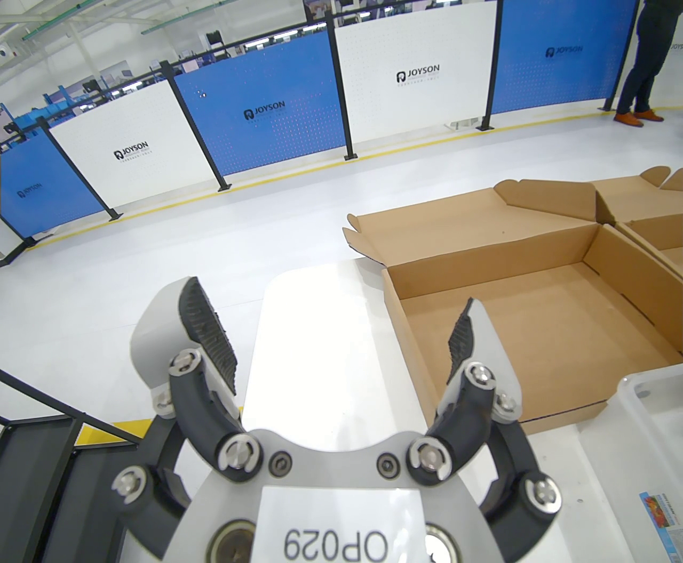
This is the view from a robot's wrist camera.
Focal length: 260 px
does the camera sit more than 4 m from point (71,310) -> No.
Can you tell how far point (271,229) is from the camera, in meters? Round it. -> 1.8
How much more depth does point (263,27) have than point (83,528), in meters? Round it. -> 2.3
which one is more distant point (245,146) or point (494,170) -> point (245,146)
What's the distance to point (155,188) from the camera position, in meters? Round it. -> 2.3
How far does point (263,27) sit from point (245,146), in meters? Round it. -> 2.1
